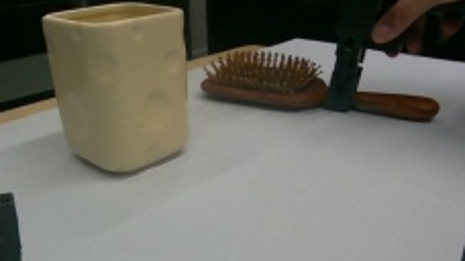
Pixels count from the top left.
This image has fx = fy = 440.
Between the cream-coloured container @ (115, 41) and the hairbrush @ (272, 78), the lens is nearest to the cream-coloured container.
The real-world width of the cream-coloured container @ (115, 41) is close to 9.8 cm.
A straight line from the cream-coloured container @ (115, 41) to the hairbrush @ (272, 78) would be 21.6 cm long.
